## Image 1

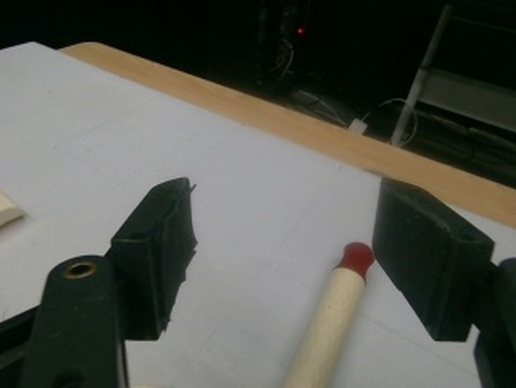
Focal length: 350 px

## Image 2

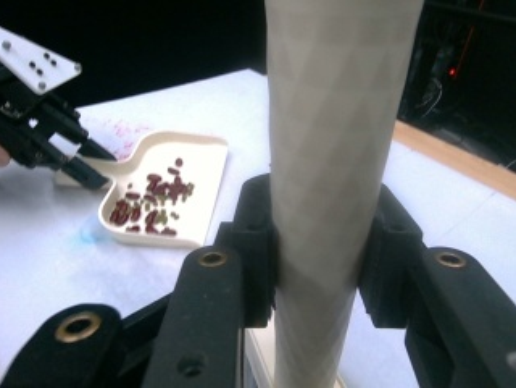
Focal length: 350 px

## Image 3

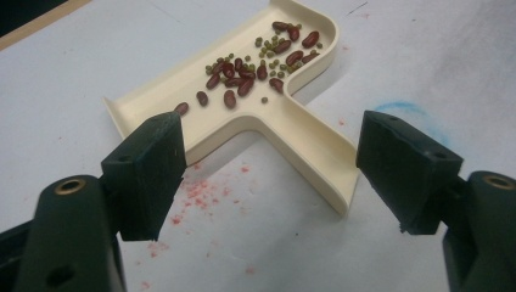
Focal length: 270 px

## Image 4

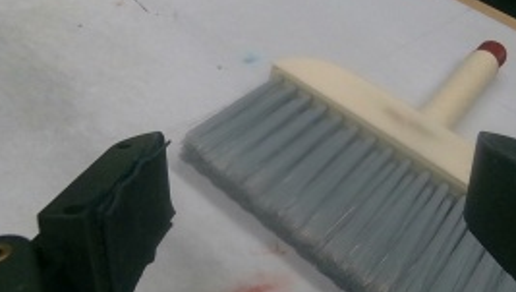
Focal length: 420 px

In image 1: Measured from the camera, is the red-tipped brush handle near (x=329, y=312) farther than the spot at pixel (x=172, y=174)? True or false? false
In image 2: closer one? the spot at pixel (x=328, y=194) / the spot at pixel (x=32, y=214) I'd say the spot at pixel (x=328, y=194).
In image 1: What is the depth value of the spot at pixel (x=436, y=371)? I'd say 203 mm.
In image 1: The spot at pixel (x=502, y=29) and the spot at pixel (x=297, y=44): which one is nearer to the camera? I'd say the spot at pixel (x=502, y=29).
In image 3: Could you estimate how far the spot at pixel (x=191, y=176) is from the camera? The depth is 169 mm.
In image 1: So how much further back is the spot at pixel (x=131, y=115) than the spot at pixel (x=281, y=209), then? It's 97 mm deeper.
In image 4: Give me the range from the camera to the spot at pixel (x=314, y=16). Maybe 321 mm.
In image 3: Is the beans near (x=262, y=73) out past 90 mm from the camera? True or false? true
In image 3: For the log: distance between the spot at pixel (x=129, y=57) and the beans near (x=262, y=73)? They're about 143 mm apart.
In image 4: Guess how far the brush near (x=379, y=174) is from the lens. That's 184 mm.
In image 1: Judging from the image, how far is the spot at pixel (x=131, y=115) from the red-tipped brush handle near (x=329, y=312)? 307 mm
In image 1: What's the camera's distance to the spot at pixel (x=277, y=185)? Its depth is about 319 mm.
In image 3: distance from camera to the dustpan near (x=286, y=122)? I'd say 179 mm.
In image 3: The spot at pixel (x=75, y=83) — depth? 252 mm from the camera.
